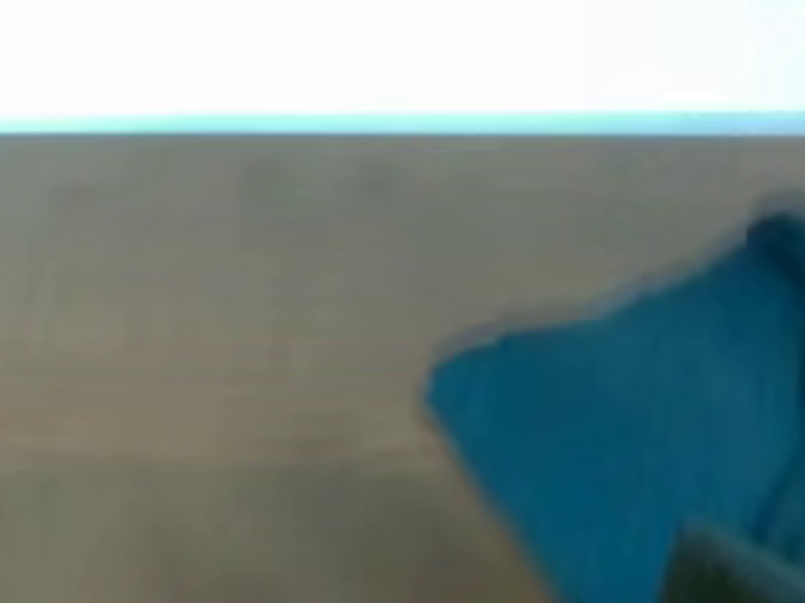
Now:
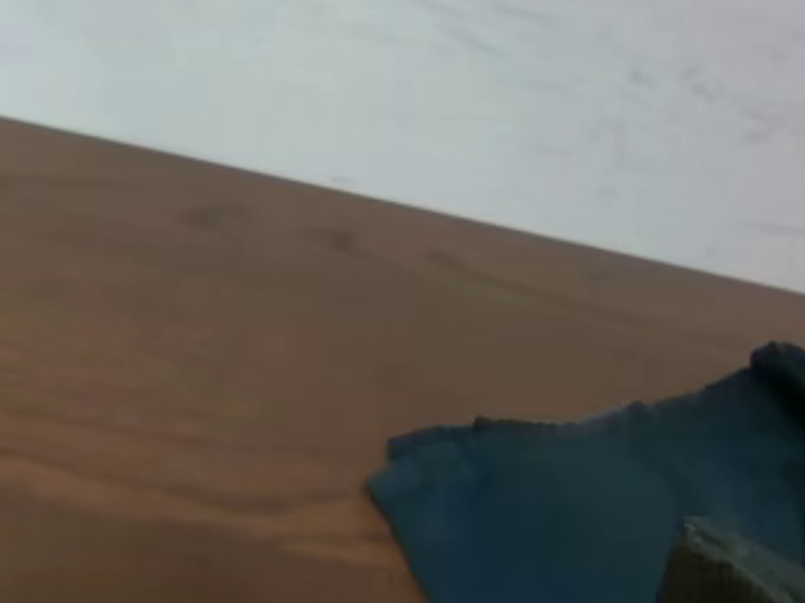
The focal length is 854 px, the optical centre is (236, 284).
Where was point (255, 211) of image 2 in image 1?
[299, 171]
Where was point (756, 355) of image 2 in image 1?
[750, 232]
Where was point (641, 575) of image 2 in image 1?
[647, 442]
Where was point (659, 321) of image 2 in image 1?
[681, 198]
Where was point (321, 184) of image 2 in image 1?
[354, 130]
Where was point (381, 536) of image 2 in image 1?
[433, 444]
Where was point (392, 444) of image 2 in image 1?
[435, 366]
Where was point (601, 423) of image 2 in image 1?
[616, 315]
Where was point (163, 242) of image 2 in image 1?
[224, 221]
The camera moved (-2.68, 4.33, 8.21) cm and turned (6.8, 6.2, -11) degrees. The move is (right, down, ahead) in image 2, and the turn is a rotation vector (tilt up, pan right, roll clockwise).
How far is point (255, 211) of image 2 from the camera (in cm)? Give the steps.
Same point in image 1: (299, 171)
Lens distortion: small
Without the rotation = (299, 171) rotated by (-6.8, -6.2, 11) degrees = (217, 278)
Shift in y = 278 - 211 = 67 px
Pixels from centre = 278 - 284 = -6 px
Depth = (focal length * move down - pixels from centre * move ahead) / shift = (854 * 4.33 - (-6) * 8.21) / 67 = (3697.82 - (-49.26)) / 67 = 3747.08 / 67 = 55.9 cm
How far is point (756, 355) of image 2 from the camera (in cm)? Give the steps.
Same point in image 1: (750, 232)
Lens distortion: small
Without the rotation = (750, 232) rotated by (-6.8, -6.2, 11) degrees = (626, 419)
Shift in x = 626 - 756 = -130 px
Pixels from centre = 626 - 236 = 390 px
Depth = (focal length * move right - pixels from centre * move ahead) / shift = (854 * (-2.68) - 390 * 8.21) / (-130) = (-2288.72 - 3201.9) / (-130) = -5490.62 / (-130) = 42.2 cm
